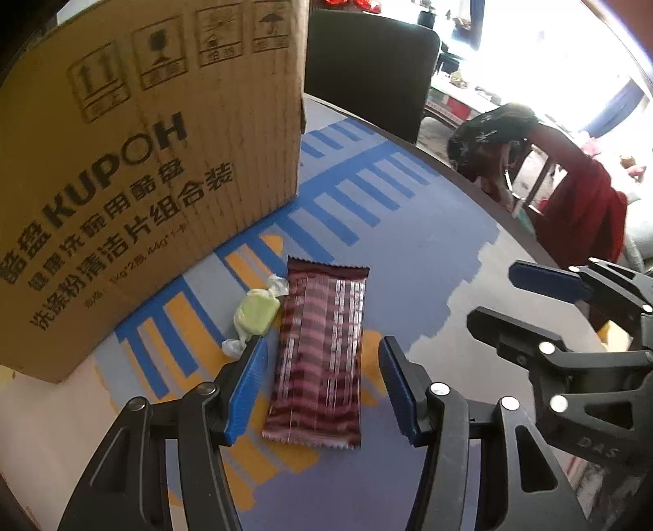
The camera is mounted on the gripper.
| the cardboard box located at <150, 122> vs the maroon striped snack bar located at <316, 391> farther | maroon striped snack bar |
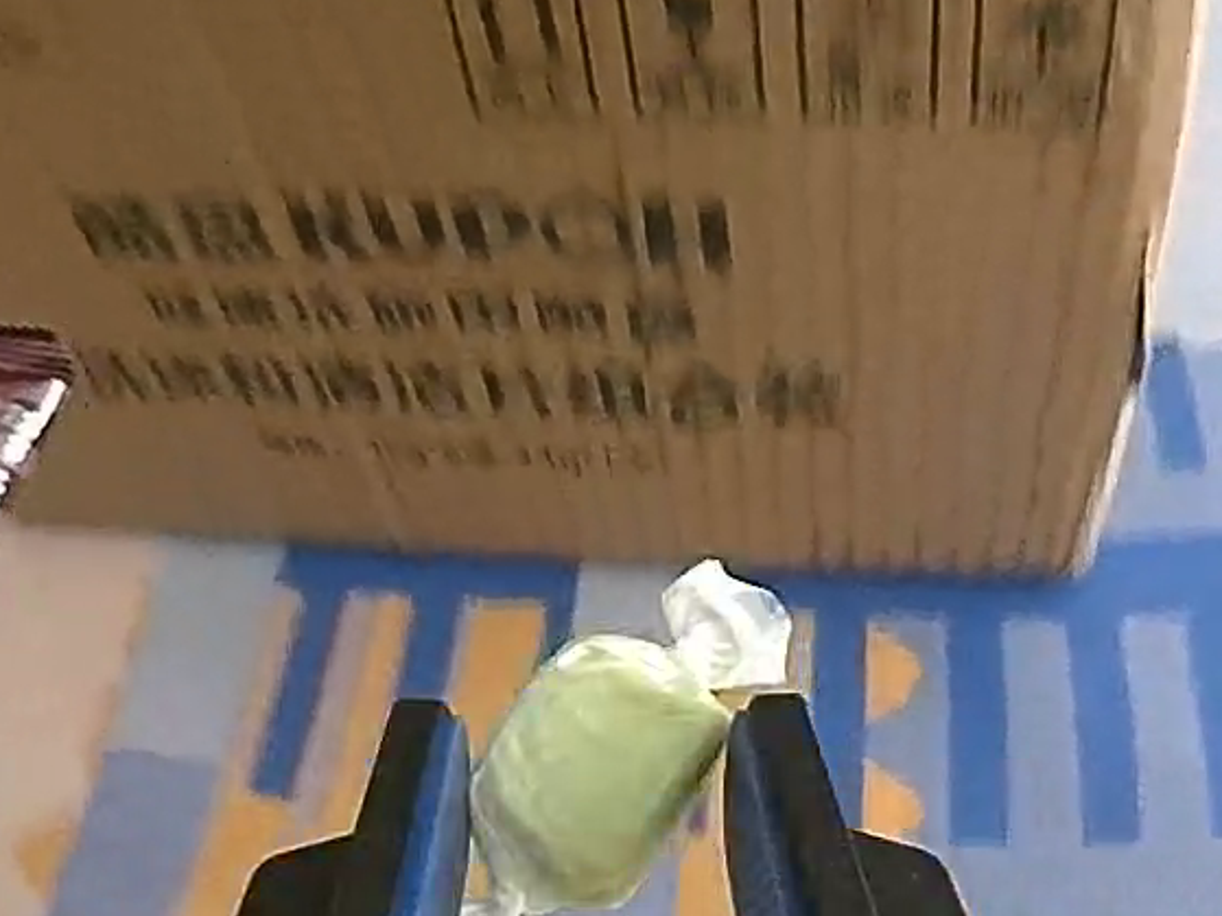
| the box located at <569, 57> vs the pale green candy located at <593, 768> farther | box |
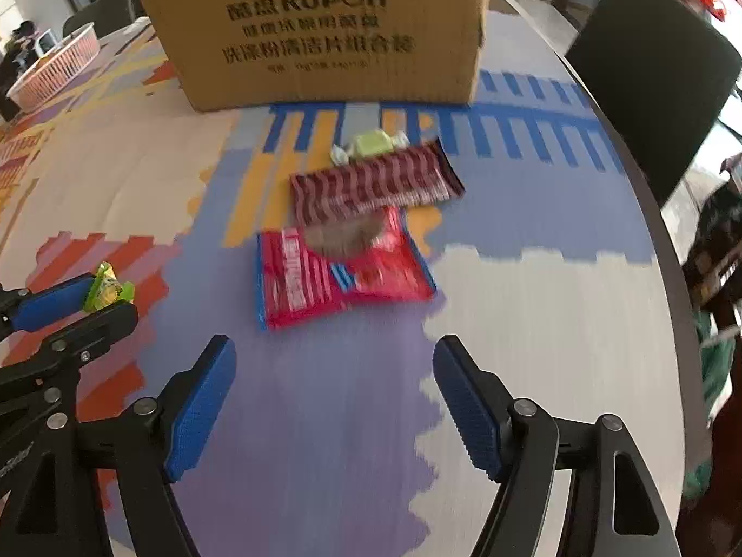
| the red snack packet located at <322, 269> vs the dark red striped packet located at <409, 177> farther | dark red striped packet |
